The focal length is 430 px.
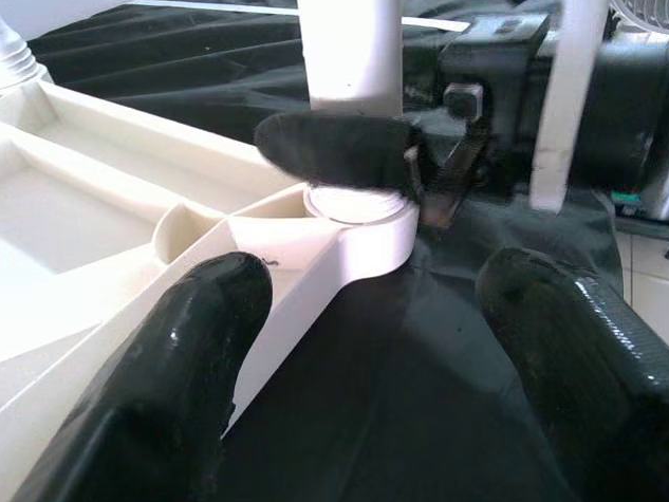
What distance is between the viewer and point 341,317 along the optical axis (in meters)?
0.22

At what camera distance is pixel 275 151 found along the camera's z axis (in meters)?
0.18

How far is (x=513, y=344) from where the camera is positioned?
0.286 feet

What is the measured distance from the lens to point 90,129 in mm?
323

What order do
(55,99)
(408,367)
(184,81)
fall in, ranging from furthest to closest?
(184,81) → (55,99) → (408,367)

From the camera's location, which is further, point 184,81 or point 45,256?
point 184,81

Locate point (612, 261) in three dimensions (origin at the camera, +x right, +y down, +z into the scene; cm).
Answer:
(15.1, 0.6, 23.0)

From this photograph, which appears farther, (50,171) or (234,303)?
(50,171)

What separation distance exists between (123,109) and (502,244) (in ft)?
0.88

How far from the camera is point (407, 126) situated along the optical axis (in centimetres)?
14.3

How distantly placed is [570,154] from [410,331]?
11.0 cm

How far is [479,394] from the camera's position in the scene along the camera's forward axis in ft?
0.60

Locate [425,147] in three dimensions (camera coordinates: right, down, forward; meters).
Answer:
(0.032, -0.036, 0.150)

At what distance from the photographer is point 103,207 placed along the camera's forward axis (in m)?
0.27

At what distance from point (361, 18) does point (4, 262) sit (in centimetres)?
23.5

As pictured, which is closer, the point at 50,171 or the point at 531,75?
the point at 531,75

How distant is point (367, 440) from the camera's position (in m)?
0.17

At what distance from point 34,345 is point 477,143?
0.678 ft

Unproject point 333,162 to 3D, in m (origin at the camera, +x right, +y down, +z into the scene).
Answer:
(0.000, -0.034, 0.163)

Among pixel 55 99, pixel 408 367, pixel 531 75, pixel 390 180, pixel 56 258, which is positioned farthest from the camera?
pixel 55 99

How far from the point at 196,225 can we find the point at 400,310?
115mm

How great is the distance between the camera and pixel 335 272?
0.21m

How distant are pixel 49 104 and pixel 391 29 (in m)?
0.30
